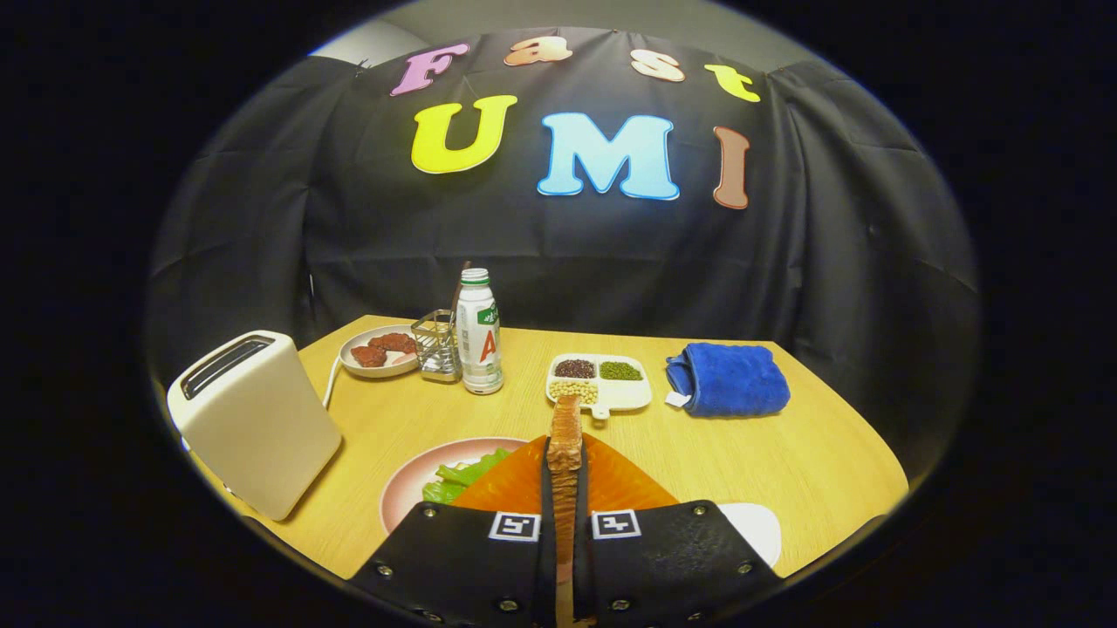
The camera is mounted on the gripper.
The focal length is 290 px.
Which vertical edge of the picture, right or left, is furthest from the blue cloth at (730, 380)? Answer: left
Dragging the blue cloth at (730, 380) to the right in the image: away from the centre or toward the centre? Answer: away from the centre
